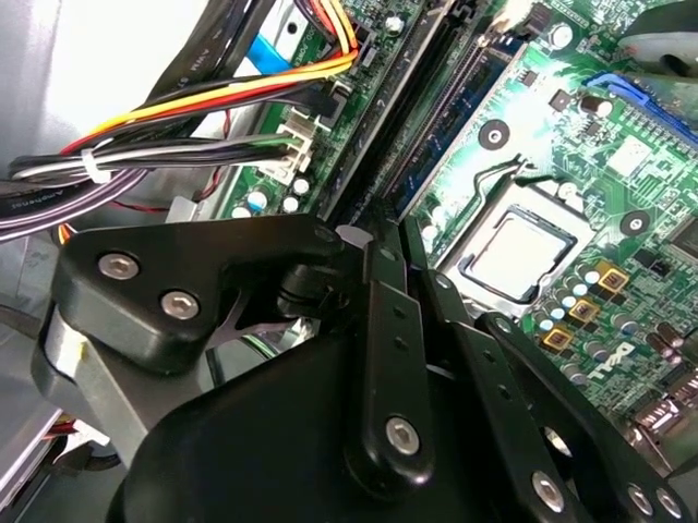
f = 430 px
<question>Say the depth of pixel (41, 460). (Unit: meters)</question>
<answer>0.162 meters</answer>
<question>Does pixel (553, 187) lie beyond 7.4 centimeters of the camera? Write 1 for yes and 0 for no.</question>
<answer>1</answer>
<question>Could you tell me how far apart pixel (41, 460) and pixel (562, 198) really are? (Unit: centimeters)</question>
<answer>22.7 centimeters</answer>
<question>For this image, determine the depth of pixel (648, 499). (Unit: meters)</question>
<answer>0.082 meters</answer>
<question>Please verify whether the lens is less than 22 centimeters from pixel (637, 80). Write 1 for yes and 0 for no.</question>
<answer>1</answer>
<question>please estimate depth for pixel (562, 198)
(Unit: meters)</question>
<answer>0.174 meters</answer>
